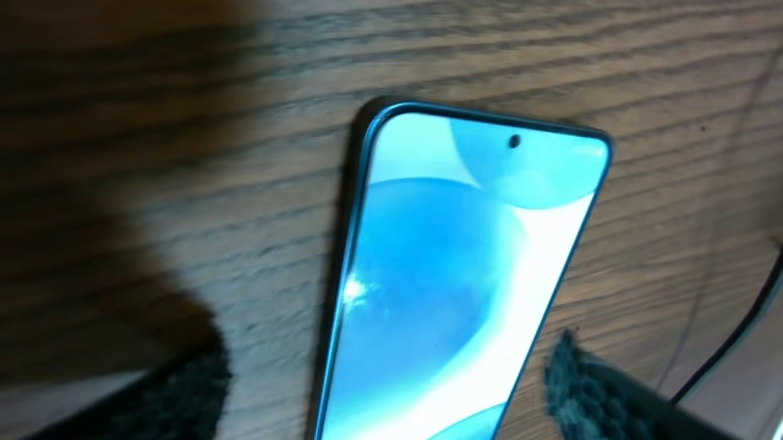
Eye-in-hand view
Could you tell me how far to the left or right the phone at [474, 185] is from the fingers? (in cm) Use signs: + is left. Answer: -2.0
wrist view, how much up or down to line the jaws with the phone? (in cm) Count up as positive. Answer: 3.8
